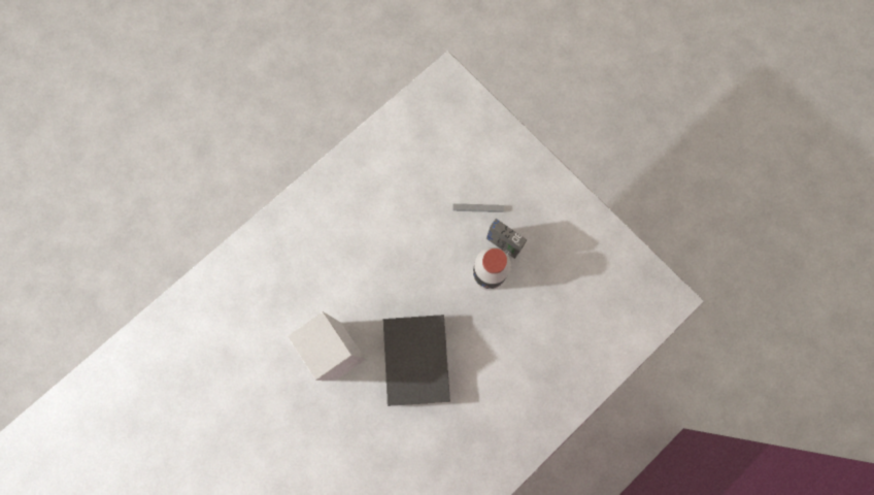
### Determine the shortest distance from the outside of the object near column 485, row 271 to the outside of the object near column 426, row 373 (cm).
approx. 6 cm

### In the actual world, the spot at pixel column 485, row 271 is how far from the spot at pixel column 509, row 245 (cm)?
approx. 7 cm

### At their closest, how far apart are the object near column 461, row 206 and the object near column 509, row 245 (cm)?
approx. 3 cm

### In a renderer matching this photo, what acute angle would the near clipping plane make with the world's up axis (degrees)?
approx. 78 degrees

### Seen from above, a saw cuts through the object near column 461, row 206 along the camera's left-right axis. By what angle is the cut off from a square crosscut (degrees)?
approx. 86 degrees

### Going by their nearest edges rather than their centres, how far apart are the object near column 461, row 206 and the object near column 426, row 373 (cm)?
approx. 15 cm

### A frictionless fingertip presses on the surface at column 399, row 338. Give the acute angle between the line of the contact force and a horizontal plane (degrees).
approx. 90 degrees

